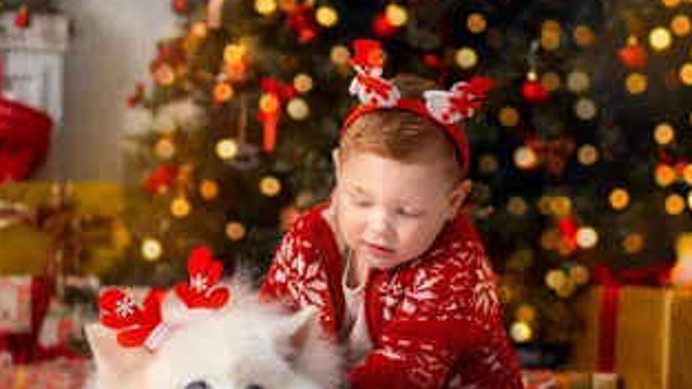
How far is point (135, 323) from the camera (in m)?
1.535
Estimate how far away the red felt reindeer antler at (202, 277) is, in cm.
157.5
